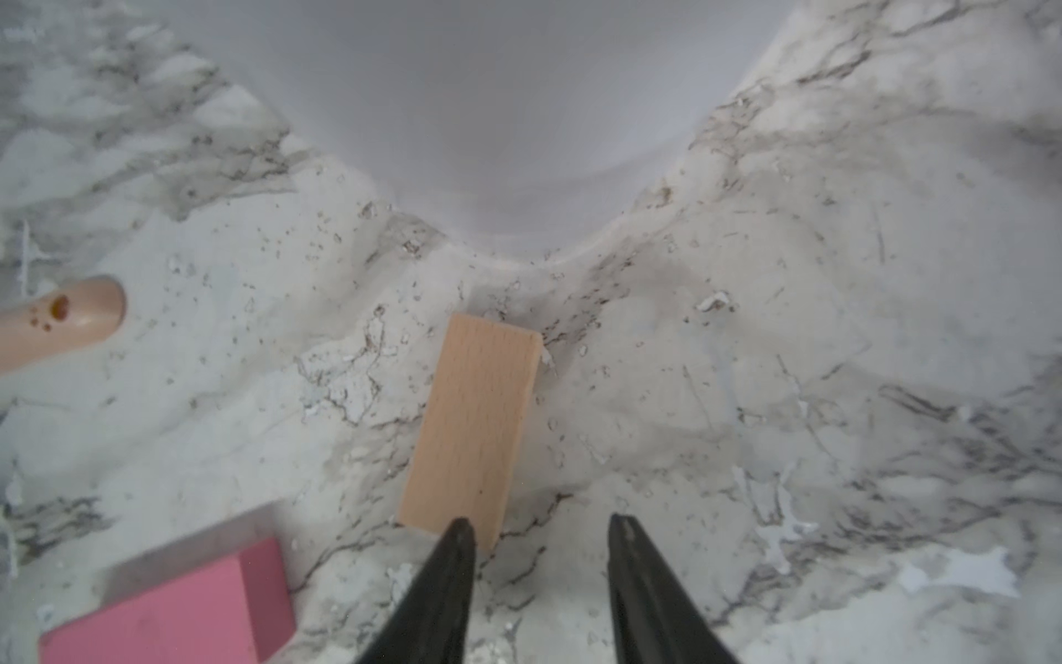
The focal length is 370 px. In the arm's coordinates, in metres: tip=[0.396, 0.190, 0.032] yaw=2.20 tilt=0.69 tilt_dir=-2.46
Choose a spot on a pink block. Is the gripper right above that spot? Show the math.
Pink block: pixel (219, 616)
Where the gripper would land: (538, 519)
Gap right in the picture ≈ -0.087 m
Gap up in the picture ≈ -0.022 m
Picture right, in the arm's axes = (cos(yaw), sin(yaw)) = (cos(2.20), sin(2.20)) = (-0.589, 0.808)
Picture up, in the arm's axes = (-sin(yaw), cos(yaw)) = (-0.808, -0.589)
Move = gap right * picture right + gap up * picture up = -0.087 * (-0.589, 0.808) + (-0.022) * (-0.808, -0.589) = (0.069, -0.057) m
New position = tip + move = (0.396, 0.190) + (0.069, -0.057) = (0.465, 0.133) m
Length of the move = sqrt(0.069^2 + (-0.057)^2) = 0.089 m
Lined up (within 0.02 m)? 0.089 >= 0.02, so no
